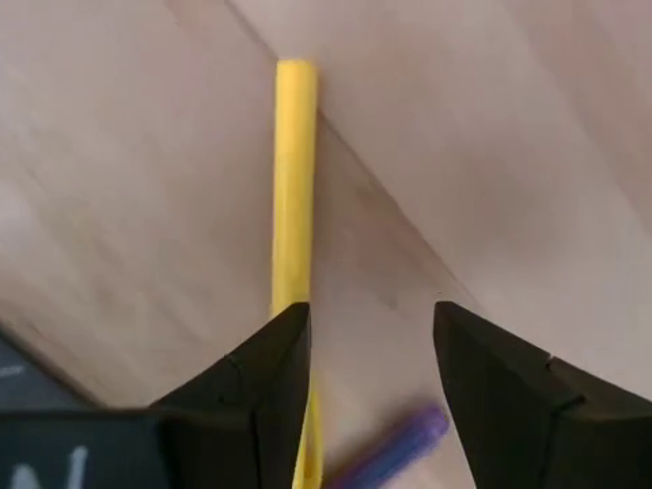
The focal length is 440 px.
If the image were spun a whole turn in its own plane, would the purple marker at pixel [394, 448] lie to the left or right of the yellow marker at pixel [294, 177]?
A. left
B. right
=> B
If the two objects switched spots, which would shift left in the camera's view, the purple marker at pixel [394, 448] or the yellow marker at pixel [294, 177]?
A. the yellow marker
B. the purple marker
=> B
